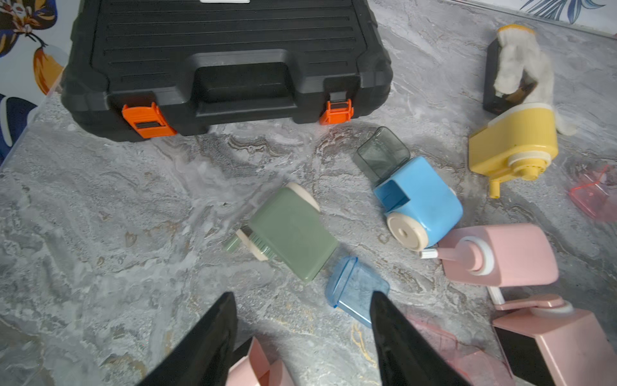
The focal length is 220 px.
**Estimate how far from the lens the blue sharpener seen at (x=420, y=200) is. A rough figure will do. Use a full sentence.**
The blue sharpener seen at (x=420, y=200) sits 23 centimetres from the camera.

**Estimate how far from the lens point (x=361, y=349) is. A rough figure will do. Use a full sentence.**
Point (x=361, y=349) sits 23 centimetres from the camera.

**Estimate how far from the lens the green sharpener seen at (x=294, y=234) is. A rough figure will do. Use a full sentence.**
The green sharpener seen at (x=294, y=234) sits 21 centimetres from the camera.

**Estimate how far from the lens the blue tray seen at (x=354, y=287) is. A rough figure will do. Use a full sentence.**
The blue tray seen at (x=354, y=287) sits 23 centimetres from the camera.

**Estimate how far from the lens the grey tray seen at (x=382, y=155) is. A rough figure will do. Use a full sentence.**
The grey tray seen at (x=382, y=155) sits 30 centimetres from the camera.

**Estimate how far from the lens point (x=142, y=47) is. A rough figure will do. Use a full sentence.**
Point (x=142, y=47) sits 23 centimetres from the camera.

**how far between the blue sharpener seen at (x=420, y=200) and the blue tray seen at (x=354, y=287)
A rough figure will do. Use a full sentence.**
The distance of the blue sharpener seen at (x=420, y=200) from the blue tray seen at (x=354, y=287) is about 11 centimetres.

